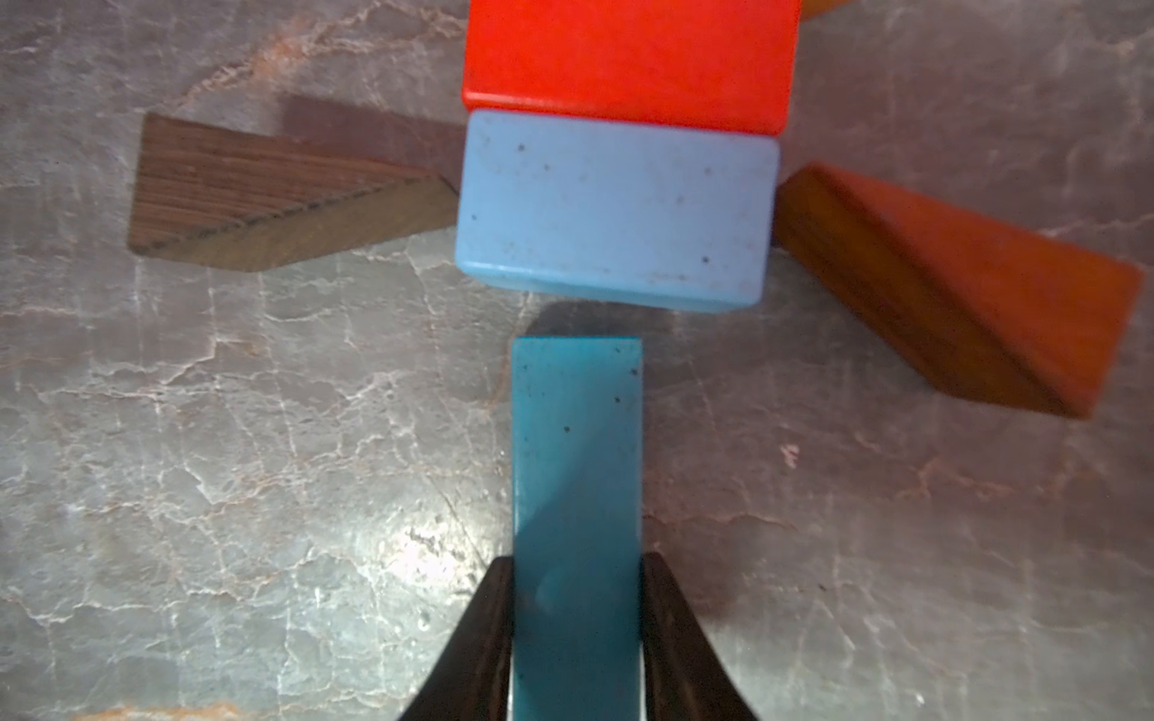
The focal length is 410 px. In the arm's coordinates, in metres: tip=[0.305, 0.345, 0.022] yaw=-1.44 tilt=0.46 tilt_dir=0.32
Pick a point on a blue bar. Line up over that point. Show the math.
Blue bar: at (576, 437)
Spot straight below the gripper: (572, 583)
Error right in the image ≈ 0.000 m
Error up in the image ≈ 0.032 m
Image right, in the arm's axes = (cos(yaw), sin(yaw)) = (cos(-1.44), sin(-1.44)) = (0.130, -0.991)
Image up, in the arm's axes = (-sin(yaw), cos(yaw)) = (0.991, 0.130)
Move = error right × image right + error up × image up = 0.000 × (0.130, -0.991) + 0.032 × (0.991, 0.130) = (0.032, 0.004) m
Target = tip + move = (0.305, 0.345) + (0.032, 0.004) = (0.337, 0.349) m
Distance to move = √(0.032² + 0.004²) = 0.032 m
Lined up already (within 0.02 m)? 0.032 ≥ 0.02, so no
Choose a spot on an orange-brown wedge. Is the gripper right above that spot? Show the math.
Orange-brown wedge: at (956, 287)
Spot straight below the gripper: (572, 583)
Error right in the image ≈ 0.069 m
Error up in the image ≈ 0.062 m
Image right, in the arm's axes = (cos(yaw), sin(yaw)) = (cos(-1.44), sin(-1.44)) = (0.130, -0.991)
Image up, in the arm's axes = (-sin(yaw), cos(yaw)) = (0.991, 0.130)
Move = error right × image right + error up × image up = 0.069 × (0.130, -0.991) + 0.062 × (0.991, 0.130) = (0.070, -0.060) m
Target = tip + move = (0.305, 0.345) + (0.070, -0.060) = (0.375, 0.285) m
Distance to move = √(0.070² + (-0.060)²) = 0.092 m
Lined up (within 0.02 m)? 0.092 ≥ 0.02, so no
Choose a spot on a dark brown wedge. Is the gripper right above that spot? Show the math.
Dark brown wedge: at (281, 200)
Spot straight below the gripper: (572, 583)
Error right in the image ≈ -0.054 m
Error up in the image ≈ 0.078 m
Image right, in the arm's axes = (cos(yaw), sin(yaw)) = (cos(-1.44), sin(-1.44)) = (0.130, -0.991)
Image up, in the arm's axes = (-sin(yaw), cos(yaw)) = (0.991, 0.130)
Move = error right × image right + error up × image up = -0.054 × (0.130, -0.991) + 0.078 × (0.991, 0.130) = (0.070, 0.064) m
Target = tip + move = (0.305, 0.345) + (0.070, 0.064) = (0.375, 0.409) m
Distance to move = √(0.070² + 0.064²) = 0.095 m
Lined up (within 0.02 m)? 0.095 ≥ 0.02, so no
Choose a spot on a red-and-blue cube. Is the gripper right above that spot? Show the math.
Red-and-blue cube: at (616, 206)
Spot straight below the gripper: (572, 583)
Error right in the image ≈ 0.009 m
Error up in the image ≈ 0.075 m
Image right, in the arm's axes = (cos(yaw), sin(yaw)) = (cos(-1.44), sin(-1.44)) = (0.130, -0.991)
Image up, in the arm's axes = (-sin(yaw), cos(yaw)) = (0.991, 0.130)
Move = error right × image right + error up × image up = 0.009 × (0.130, -0.991) + 0.075 × (0.991, 0.130) = (0.075, 0.001) m
Target = tip + move = (0.305, 0.345) + (0.075, 0.001) = (0.380, 0.346) m
Distance to move = √(0.075² + 0.001²) = 0.075 m
Lined up (within 0.02 m)? 0.075 ≥ 0.02, so no
